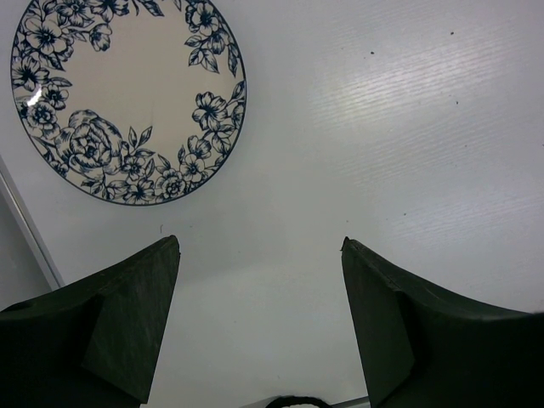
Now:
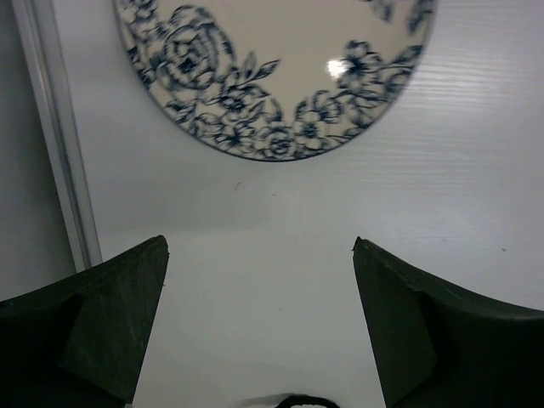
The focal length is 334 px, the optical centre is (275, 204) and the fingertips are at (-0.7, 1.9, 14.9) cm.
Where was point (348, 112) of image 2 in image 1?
[215, 145]
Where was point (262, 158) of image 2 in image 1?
[161, 201]
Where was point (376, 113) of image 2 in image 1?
[233, 139]
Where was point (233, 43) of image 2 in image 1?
[115, 126]
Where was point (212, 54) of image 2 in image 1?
[105, 138]
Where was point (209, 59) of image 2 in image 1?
[103, 142]
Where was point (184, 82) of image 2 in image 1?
[91, 163]
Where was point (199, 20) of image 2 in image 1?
[87, 118]
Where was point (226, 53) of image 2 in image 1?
[114, 134]
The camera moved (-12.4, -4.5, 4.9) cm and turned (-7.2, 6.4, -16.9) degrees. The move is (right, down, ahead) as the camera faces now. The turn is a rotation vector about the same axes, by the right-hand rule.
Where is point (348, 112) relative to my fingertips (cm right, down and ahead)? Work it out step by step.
Same point in image 1: (215, 145)
Lens distortion: small
Corrected for the turn = (215, 145) rotated by (7.2, -6.4, 16.9) degrees = (201, 77)
Disparity in x = 201 - 348 = -147 px
Pixels from centre = 201 - 275 = -74 px
Depth = (focal length * move right - pixels from centre * move ahead) / disparity = (334 * (-12.4) - (-74) * 4.9) / (-147) = (-4141.6 - (-362.6)) / (-147) = -3779 / (-147) = 25.7 cm
Right of the camera = (x - centre x) * depth / focal length = (348 - 275) * 25.7 / 334 = 5.6 cm
Down from the camera = (y - centre y) * depth / focal length = (112 - 204) * 25.7 / 334 = -7.1 cm
Offset = (right, down, depth) - fingertips = (5.6, -7.1, 25.7) - (-0.7, 1.9, 14.9) = (6.3, -9.0, 10.8) cm
Would the fingertips close on that exact spot? no
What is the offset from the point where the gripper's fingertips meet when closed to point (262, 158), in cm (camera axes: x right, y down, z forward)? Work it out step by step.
Same point in image 1: (161, 201)
Lens distortion: small
Corrected for the turn = (161, 201) rotated by (7.2, -6.4, 16.9) degrees = (128, 117)
Disparity in x = 128 - 262 = -134 px
Pixels from centre = 128 - 275 = -147 px
Depth = (focal length * move right - pixels from centre * move ahead) / disparity = (334 * (-12.4) - (-147) * 4.9) / (-134) = (-4141.6 - (-720.3)) / (-134) = -3421.3 / (-134) = 25.5 cm
Right of the camera = (x - centre x) * depth / focal length = (262 - 275) * 25.5 / 334 = -1.0 cm
Down from the camera = (y - centre y) * depth / focal length = (158 - 204) * 25.5 / 334 = -3.5 cm
Offset = (right, down, depth) - fingertips = (-1.0, -3.5, 25.5) - (-0.7, 1.9, 14.9) = (-0.3, -5.4, 10.6) cm
Would the fingertips close on that exact spot? no
